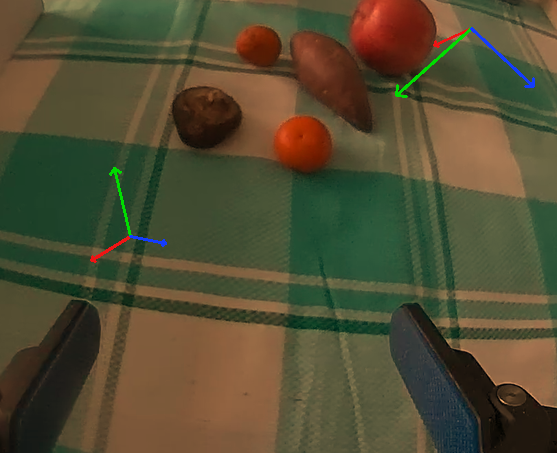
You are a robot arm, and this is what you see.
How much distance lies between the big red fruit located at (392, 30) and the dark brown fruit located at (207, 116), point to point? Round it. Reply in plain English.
Looks like 0.14 m.
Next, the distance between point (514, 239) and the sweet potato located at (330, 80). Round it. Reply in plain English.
Around 0.16 m, point to point.
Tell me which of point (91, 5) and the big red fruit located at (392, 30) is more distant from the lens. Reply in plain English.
Farther: point (91, 5)
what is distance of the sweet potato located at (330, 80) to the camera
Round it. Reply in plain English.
Roughly 0.26 m from the viewpoint.
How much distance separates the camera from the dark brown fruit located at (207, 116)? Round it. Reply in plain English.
The dark brown fruit located at (207, 116) sits about 0.24 m away.
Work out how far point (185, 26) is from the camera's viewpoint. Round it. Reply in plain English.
0.31 m, roughly.
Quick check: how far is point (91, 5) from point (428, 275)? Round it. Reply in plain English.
Somewhere around 0.34 m.
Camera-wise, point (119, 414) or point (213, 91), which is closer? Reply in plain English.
The closer one is point (119, 414).
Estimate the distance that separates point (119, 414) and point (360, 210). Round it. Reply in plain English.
Roughly 0.17 m in a straight line.
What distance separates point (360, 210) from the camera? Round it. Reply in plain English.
Depth: 0.24 m.
